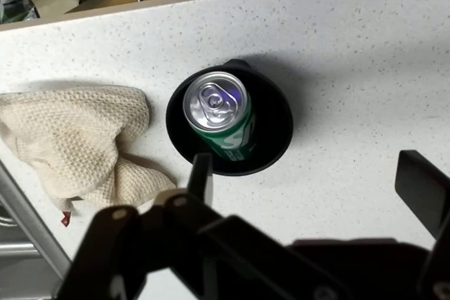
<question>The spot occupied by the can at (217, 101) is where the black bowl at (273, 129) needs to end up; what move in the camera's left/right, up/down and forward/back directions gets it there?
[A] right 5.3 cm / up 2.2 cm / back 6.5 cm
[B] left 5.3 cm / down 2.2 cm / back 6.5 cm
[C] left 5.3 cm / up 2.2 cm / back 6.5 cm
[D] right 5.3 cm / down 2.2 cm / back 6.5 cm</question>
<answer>[C]</answer>
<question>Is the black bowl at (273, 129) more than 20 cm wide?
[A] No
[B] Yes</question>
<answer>[A]</answer>
